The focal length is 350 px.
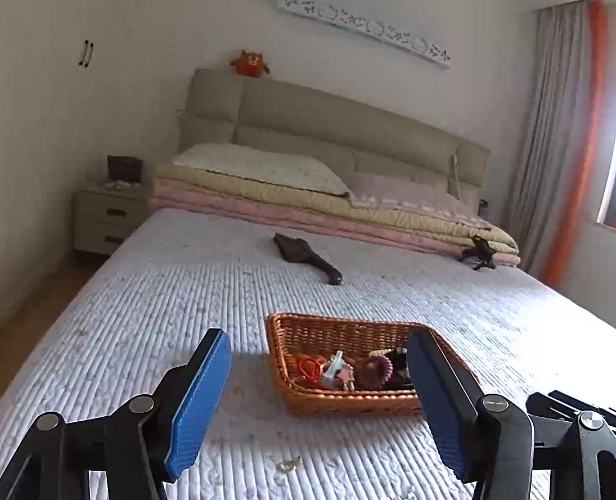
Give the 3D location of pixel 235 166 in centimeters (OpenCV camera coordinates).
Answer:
(-28.2, -32.2, 130.0)

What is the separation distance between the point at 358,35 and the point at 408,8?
415 millimetres

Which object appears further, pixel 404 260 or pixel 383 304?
pixel 404 260

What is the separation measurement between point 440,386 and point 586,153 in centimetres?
240.9

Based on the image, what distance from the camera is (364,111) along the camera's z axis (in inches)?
72.90

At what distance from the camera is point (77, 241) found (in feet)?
5.104

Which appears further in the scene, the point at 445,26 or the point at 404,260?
the point at 445,26

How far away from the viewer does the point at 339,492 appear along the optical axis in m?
0.289

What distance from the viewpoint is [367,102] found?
6.359 ft

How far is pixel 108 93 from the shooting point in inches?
62.71

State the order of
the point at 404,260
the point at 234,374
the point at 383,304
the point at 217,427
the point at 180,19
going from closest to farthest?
the point at 217,427
the point at 234,374
the point at 383,304
the point at 404,260
the point at 180,19

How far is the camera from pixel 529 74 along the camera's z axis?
2034 millimetres

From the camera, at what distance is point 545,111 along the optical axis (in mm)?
1939

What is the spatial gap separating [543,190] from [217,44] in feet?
7.520

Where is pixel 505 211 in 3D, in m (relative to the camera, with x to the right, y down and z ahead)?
(1.495, -0.291, 2.325)

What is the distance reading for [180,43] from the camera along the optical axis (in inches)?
64.68

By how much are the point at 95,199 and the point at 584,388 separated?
2021 millimetres

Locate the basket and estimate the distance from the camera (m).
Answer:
(358,365), 0.471 m
